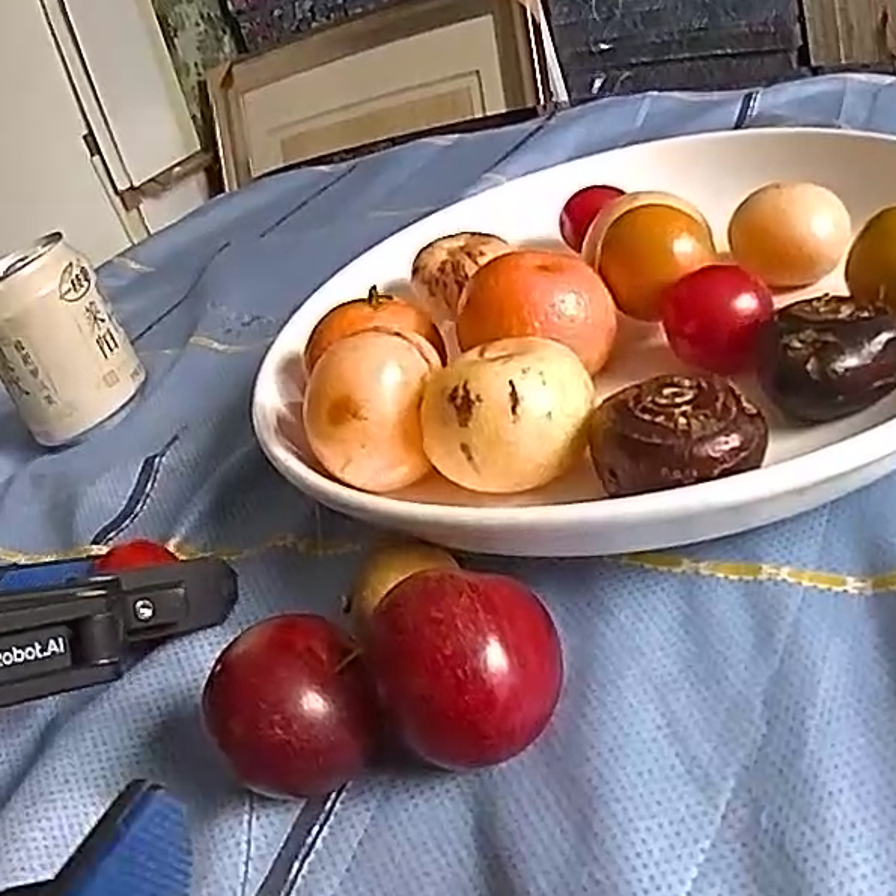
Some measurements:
On the horizontal interval spanning the centers of the red fruit at (x=466, y=652) and the white drink can at (x=64, y=359), which end, left or right, is the red fruit at (x=466, y=652) at? Answer: right
After a horizontal flip of the picture, would the white drink can at (x=64, y=359) sit further to the left or right than the red fruit at (x=466, y=652)? Answer: right
If the photo were a map with north at the top, would the white drink can at (x=64, y=359) be south of the red fruit at (x=466, y=652)? Answer: no
In a nearest-first ordering of the white drink can at (x=64, y=359) and the red fruit at (x=466, y=652) by distance from the camera, would placing the red fruit at (x=466, y=652) second be correct or wrong? Answer: wrong
